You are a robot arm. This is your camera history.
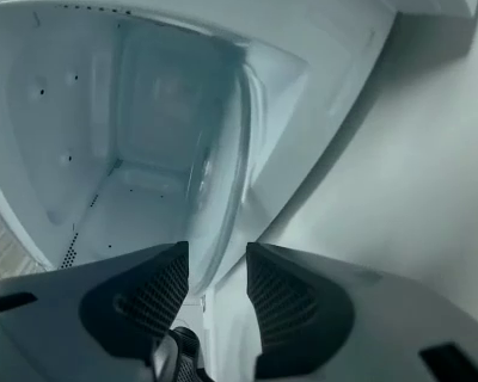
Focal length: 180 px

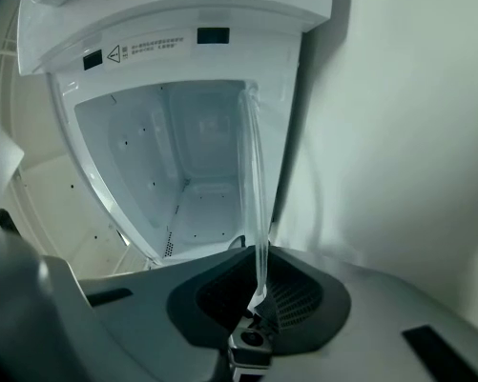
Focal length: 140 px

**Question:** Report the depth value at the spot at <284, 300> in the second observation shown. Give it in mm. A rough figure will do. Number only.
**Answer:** 84

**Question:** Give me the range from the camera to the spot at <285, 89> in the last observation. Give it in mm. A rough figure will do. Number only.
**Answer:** 94

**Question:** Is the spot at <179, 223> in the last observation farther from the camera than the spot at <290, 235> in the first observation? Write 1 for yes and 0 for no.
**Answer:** 1

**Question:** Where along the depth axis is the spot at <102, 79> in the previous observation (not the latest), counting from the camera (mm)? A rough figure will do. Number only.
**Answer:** 192

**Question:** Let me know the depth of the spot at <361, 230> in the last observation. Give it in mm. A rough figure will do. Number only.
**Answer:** 69

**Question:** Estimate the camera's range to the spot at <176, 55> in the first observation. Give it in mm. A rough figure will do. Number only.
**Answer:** 215

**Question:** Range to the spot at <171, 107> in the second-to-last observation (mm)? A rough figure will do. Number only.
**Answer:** 275

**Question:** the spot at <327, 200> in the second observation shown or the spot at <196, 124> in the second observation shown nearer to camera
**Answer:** spot at <327, 200> in the second observation shown

